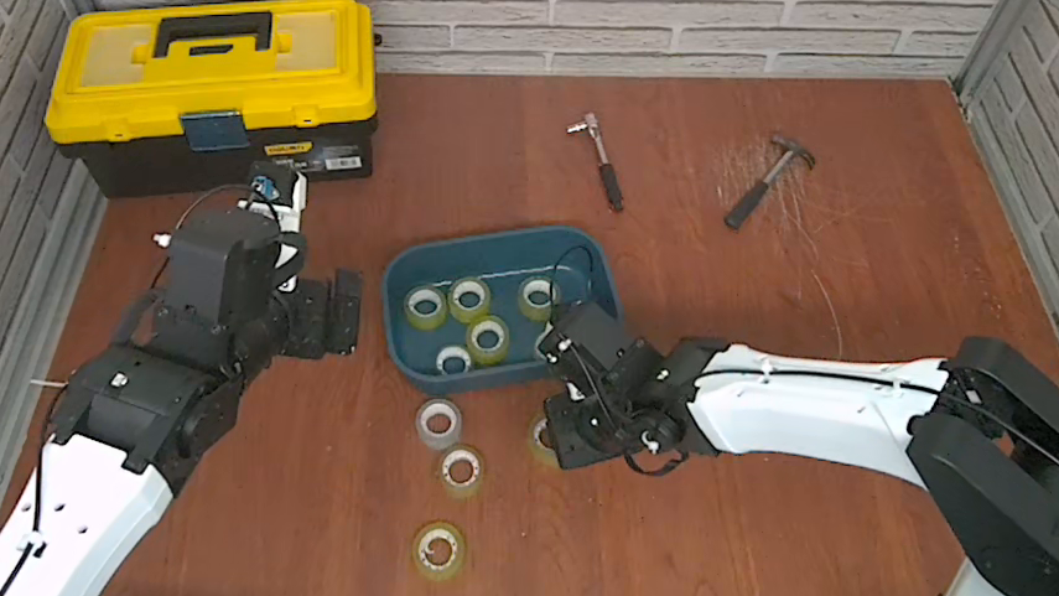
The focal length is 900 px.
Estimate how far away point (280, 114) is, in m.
0.992
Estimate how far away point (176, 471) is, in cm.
51.2
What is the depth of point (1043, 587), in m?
0.475
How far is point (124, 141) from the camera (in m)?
0.988
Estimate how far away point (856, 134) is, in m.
1.181
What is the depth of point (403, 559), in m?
0.840
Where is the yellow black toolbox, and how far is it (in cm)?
(148, 98), 99.0 cm
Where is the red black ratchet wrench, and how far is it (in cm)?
(614, 196), 110.0 cm
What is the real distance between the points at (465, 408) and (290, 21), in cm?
48.7
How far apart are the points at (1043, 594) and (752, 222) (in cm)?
62.4
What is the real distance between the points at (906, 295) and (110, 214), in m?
0.945
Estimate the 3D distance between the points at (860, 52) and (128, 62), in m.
0.946
